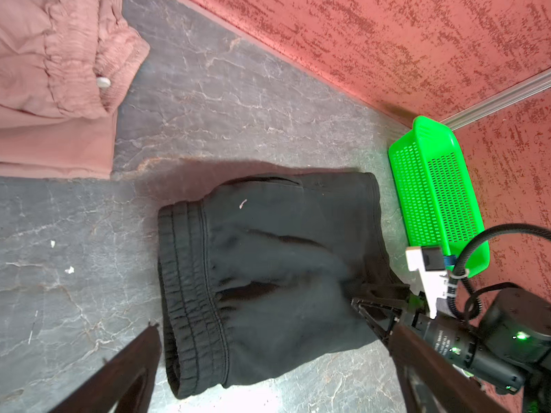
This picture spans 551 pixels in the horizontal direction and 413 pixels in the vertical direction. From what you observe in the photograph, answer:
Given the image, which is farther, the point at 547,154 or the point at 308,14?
the point at 547,154

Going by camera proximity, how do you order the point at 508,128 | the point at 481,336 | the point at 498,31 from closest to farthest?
the point at 481,336
the point at 498,31
the point at 508,128

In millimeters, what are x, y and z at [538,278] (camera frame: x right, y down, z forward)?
(665, 170, 587)

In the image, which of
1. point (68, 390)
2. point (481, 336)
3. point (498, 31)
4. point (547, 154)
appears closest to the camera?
point (68, 390)

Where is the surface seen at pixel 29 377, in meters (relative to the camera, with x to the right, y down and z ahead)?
(-0.212, 0.138, 0.201)

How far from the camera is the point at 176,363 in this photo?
236 millimetres

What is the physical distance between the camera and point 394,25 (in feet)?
1.50

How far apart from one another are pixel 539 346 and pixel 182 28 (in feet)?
1.96

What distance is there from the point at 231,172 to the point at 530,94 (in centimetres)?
84.2

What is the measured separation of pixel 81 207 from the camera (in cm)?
24.8

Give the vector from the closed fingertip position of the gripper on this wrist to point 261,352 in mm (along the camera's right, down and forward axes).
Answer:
(-16, 118, 192)

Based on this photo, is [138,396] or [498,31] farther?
[498,31]

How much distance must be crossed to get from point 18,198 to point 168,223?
0.444ft

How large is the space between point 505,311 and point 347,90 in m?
0.52

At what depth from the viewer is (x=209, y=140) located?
347 millimetres

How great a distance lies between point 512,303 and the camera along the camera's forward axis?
26.8cm

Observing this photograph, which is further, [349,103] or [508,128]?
[508,128]

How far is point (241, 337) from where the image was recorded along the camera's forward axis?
0.27m

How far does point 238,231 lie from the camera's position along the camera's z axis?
301mm

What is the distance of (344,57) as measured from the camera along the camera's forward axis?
0.53 m

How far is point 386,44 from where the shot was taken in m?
0.50

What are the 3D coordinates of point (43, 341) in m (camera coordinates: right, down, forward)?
(-0.209, 0.114, 0.211)

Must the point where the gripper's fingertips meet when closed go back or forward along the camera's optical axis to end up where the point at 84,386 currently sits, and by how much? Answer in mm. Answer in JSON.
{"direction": "back", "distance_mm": 29}

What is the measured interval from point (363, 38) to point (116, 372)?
1.977 ft

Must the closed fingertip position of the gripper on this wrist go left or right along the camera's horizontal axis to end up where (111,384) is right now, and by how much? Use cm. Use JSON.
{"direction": "left", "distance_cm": 4.7}

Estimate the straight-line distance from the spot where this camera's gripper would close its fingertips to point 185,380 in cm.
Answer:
19.3

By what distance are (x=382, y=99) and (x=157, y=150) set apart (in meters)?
0.62
